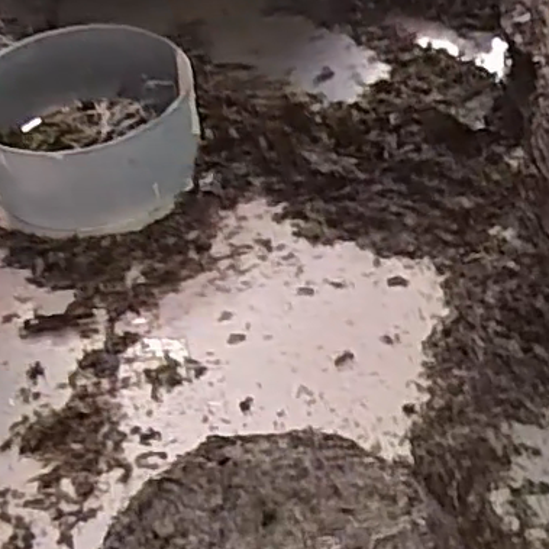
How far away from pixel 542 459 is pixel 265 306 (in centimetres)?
23.3

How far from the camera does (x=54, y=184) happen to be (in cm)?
71.4

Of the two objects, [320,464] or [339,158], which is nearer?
[320,464]

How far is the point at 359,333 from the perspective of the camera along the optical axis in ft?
2.086

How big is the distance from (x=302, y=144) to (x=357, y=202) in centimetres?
8.2

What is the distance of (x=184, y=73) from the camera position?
2.480 feet

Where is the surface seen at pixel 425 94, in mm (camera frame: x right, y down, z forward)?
(138, -165, 787)

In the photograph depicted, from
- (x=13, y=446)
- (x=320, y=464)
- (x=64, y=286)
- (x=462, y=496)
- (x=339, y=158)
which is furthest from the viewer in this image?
(x=339, y=158)

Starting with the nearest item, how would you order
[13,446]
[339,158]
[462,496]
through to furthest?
[462,496]
[13,446]
[339,158]

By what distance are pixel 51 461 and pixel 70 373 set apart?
7.4 centimetres

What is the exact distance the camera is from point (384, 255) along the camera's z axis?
0.690 meters

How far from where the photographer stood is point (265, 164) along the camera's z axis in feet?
2.505

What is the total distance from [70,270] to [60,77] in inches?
9.11

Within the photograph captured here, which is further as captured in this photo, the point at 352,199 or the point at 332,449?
the point at 352,199

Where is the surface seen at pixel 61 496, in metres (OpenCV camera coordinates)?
(-0.139, 0.145, 0.553)

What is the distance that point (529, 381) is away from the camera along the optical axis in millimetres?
591

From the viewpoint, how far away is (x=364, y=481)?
17.86 inches

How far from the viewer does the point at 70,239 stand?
0.710 metres

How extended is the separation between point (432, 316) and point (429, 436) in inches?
4.46

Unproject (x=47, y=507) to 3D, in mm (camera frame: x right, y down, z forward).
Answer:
(-148, 151, 548)

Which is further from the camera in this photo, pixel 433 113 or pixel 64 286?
pixel 433 113

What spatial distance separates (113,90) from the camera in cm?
82.9

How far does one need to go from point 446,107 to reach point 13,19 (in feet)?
1.576
